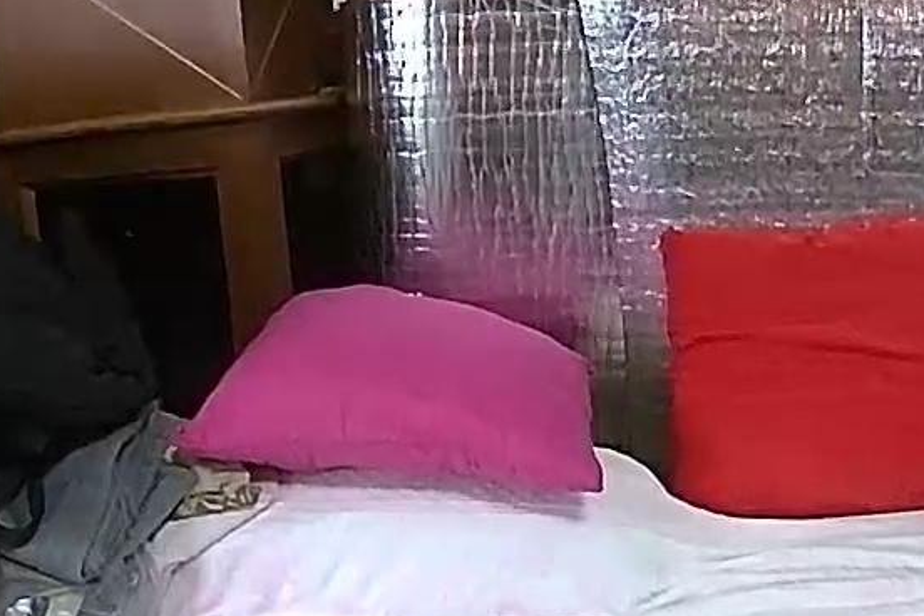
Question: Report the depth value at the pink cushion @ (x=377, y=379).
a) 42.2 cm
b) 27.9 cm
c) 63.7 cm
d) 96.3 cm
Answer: d

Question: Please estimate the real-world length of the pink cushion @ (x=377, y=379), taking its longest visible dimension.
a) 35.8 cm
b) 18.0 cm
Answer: a

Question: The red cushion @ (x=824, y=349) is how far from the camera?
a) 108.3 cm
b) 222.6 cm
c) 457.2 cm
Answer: a

